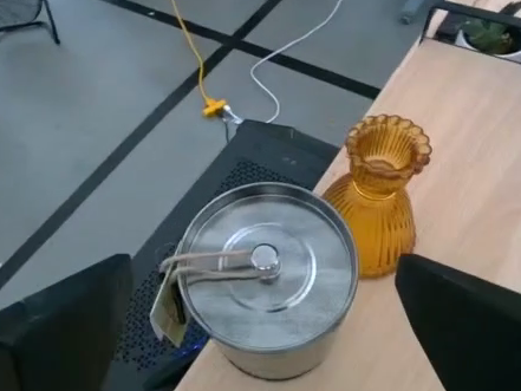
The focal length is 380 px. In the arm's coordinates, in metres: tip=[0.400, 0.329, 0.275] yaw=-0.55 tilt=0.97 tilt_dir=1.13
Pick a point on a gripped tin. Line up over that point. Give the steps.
Gripped tin: at (271, 317)
Going straight down, the gripper lands at: (278, 329)
Error right in the image ≈ -0.003 m
Error up in the image ≈ 0.005 m
Image right, in the arm's axes = (cos(yaw), sin(yaw)) = (cos(-0.55), sin(-0.55)) = (0.853, -0.523)
Image up, in the arm's axes = (-sin(yaw), cos(yaw)) = (0.523, 0.853)
Move = error right × image right + error up × image up = -0.003 × (0.853, -0.523) + 0.005 × (0.523, 0.853) = (0.000, 0.006) m
Goal = tip + move = (0.400, 0.329) + (0.000, 0.006) = (0.400, 0.335) m
Distance to move = √(0.000² + 0.006²) = 0.006 m
Lined up to begin with (within 0.02 m)? 0.006 < 0.02, so yes
